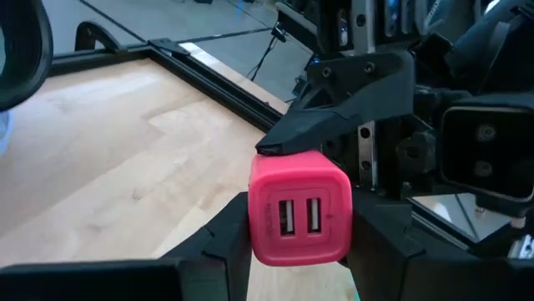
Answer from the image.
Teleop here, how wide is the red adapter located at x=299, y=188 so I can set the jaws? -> 3.3 centimetres
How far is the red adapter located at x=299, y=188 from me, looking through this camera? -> 8.4 centimetres
